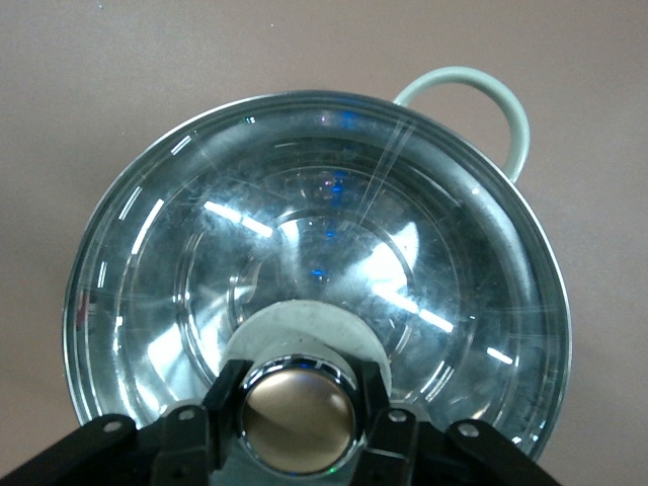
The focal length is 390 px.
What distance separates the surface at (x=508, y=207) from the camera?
Close to 17.3 centimeters.
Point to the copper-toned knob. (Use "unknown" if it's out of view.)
(x=299, y=417)
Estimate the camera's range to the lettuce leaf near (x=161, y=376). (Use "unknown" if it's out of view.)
unknown
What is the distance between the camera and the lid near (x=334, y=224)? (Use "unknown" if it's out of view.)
21.8 centimeters from the camera.
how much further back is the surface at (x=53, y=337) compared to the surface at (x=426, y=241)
That's about 12.5 centimeters.
